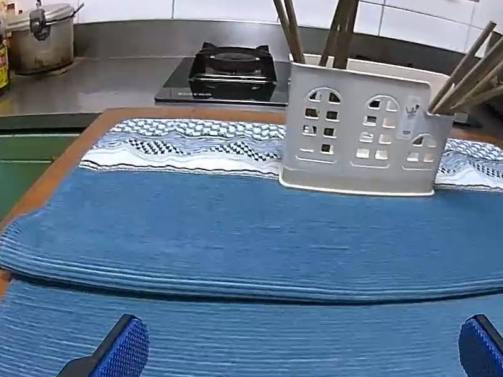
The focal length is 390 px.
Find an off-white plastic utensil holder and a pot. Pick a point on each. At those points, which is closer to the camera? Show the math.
Off-white plastic utensil holder: pixel (361, 130), depth ≈ 40.8 cm
Pot: pixel (40, 45), depth ≈ 81.1 cm
Comparison: 40.8 < 81.1
Closer: off-white plastic utensil holder
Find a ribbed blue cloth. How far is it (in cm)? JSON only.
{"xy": [124, 229], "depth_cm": 33.7}
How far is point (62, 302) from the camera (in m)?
0.263
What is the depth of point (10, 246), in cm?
26.3
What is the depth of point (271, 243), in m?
0.354
